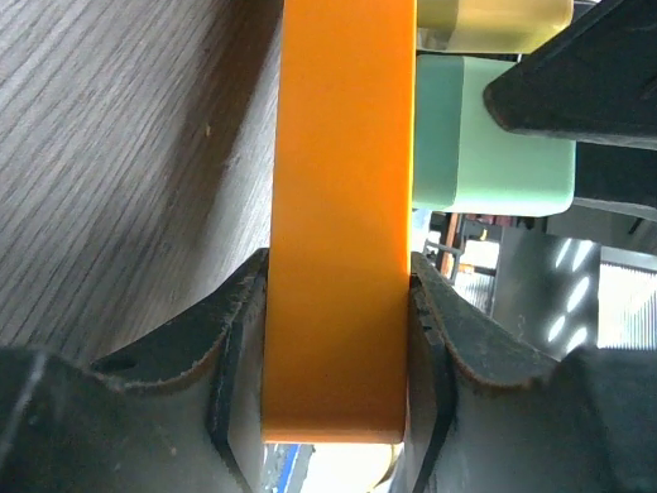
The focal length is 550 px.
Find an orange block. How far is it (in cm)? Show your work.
Pixel: (336, 140)
Endpoints: (273, 163), (412, 166)
Span in the image = sqrt((412 - 273)^2 + (166 - 163)^2) = 139 px
Real span: about 3.1 cm
Distance from the camera = focal length * real span / span in the image = 550 * 3.1 / 139 = 12.3 cm
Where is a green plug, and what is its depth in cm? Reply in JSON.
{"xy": [475, 140], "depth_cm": 14.3}
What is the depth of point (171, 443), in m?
0.06
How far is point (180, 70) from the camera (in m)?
0.12
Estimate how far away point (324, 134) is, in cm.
12.1
